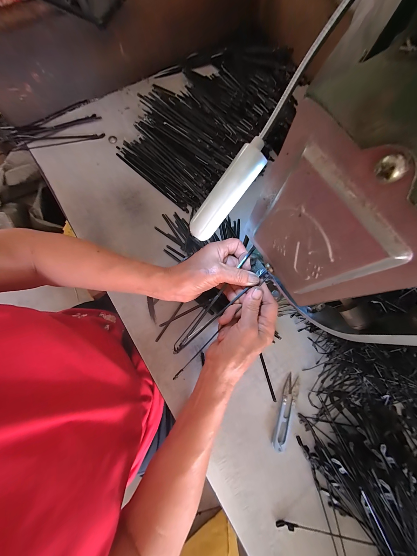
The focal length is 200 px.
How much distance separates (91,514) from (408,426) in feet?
1.333

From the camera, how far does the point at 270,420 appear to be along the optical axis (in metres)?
0.283

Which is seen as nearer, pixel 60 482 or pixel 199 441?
pixel 60 482

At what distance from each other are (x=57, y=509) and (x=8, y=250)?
25.3 centimetres

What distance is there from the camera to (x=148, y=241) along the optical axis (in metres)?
0.342

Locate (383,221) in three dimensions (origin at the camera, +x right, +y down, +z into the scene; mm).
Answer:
(70, -23, 78)

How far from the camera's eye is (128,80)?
0.414 metres

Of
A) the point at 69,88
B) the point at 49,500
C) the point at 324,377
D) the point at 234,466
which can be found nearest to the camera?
the point at 49,500

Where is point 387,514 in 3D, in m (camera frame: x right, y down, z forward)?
(0.214, 0.283, 0.234)

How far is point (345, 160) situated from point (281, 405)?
31.8 centimetres

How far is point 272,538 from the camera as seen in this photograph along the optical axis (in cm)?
25.3

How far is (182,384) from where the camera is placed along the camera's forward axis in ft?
0.962

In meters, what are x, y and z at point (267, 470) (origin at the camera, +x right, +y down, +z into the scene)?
(0.081, 0.267, 0.271)

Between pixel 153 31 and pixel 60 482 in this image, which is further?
pixel 153 31

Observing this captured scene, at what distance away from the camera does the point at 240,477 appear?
269 mm

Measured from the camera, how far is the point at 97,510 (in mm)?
177

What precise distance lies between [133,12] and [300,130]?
20.05 inches

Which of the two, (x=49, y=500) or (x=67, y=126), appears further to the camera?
(x=67, y=126)

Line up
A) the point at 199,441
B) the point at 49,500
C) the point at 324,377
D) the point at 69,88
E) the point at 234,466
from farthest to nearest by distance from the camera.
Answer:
the point at 69,88
the point at 324,377
the point at 234,466
the point at 199,441
the point at 49,500

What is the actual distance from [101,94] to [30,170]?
0.259 meters

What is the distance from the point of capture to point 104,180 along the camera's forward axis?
0.373 metres

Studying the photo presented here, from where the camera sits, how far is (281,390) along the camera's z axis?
0.961ft

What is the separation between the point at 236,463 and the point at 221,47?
0.786m
